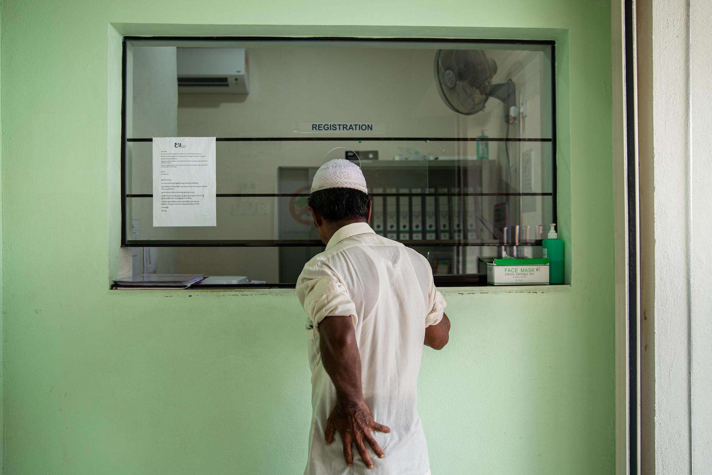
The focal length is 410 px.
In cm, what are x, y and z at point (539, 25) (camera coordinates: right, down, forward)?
(78, -90, 175)

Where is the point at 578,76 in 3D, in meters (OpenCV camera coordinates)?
(0.96, -0.70, 1.77)

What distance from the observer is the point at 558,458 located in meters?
1.74

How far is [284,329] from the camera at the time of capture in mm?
1684

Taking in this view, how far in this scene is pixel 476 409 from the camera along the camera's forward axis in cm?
172

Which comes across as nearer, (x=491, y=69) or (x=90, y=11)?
(x=90, y=11)

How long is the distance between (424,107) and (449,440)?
1.56m

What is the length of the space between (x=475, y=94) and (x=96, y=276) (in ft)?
6.21

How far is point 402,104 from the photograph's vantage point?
2143 millimetres

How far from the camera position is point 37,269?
166cm

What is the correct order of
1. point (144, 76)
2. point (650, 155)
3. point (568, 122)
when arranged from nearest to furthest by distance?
point (650, 155)
point (568, 122)
point (144, 76)

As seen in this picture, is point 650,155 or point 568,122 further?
point 568,122

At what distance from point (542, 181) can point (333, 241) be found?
4.06ft

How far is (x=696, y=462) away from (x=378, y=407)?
1302mm

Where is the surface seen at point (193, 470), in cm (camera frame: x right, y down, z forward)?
(-66, 95, 167)

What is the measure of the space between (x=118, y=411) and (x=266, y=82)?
5.30 ft

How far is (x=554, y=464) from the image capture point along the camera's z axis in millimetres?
1744

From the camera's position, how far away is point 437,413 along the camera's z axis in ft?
5.60

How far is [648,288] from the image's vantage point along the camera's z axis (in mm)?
1508

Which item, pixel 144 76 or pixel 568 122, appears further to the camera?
pixel 144 76

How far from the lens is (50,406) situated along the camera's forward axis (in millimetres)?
1663

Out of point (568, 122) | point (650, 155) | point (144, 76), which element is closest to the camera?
point (650, 155)

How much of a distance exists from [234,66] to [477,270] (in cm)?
191
